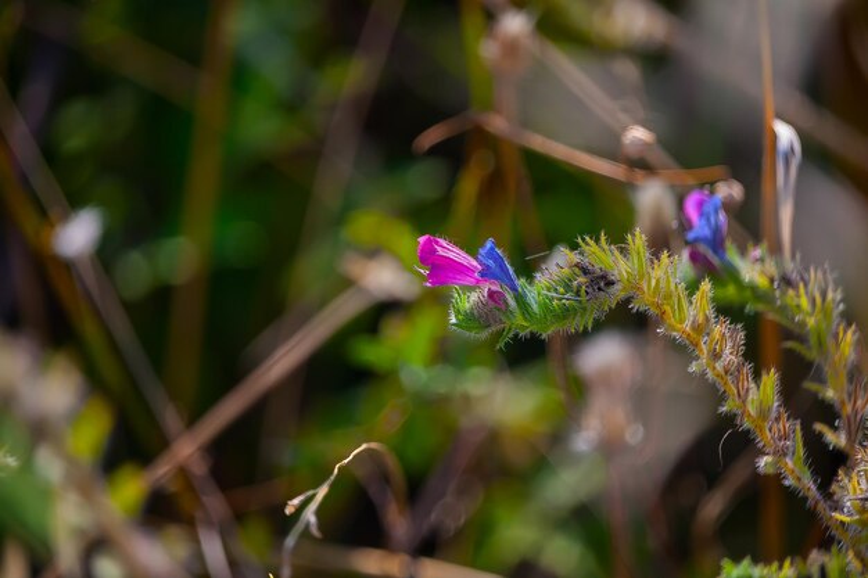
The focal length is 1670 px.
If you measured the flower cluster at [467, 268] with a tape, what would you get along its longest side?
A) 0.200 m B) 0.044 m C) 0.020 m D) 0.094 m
C
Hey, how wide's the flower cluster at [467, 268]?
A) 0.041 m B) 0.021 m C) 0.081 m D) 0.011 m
D
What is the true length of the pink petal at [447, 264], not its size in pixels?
0.015 m
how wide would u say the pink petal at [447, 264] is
0.009 m
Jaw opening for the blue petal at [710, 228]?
0.008 m
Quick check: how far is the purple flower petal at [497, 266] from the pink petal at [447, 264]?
0.014 m
